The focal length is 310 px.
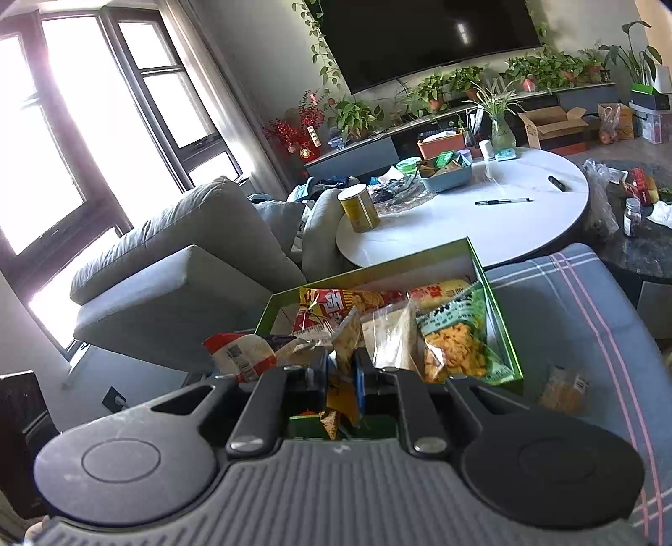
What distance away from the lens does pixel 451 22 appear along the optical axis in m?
1.440

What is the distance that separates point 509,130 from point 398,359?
921mm

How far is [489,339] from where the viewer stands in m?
0.227

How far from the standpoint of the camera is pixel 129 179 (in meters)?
1.219

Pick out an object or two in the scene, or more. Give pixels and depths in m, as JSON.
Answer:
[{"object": "yellow packet", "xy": [342, 399], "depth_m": 0.121}]

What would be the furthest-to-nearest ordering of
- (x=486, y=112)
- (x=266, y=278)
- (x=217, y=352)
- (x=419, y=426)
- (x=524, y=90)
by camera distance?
(x=524, y=90) → (x=486, y=112) → (x=266, y=278) → (x=217, y=352) → (x=419, y=426)

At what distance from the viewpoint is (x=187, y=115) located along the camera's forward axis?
1.645 meters

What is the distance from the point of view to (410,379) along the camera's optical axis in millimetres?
86

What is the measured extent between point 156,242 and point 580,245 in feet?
2.079

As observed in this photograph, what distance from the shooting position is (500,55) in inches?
59.73

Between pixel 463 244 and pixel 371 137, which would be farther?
pixel 371 137

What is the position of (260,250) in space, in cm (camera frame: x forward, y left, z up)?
(53.1, 13.8, 4.9)

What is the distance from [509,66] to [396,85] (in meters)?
0.838

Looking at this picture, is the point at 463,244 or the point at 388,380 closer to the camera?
the point at 388,380

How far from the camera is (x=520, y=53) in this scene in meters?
1.475

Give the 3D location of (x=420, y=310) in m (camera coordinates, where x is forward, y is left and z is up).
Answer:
(0.304, -0.081, -0.031)

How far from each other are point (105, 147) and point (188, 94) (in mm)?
829

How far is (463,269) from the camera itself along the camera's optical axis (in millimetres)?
333
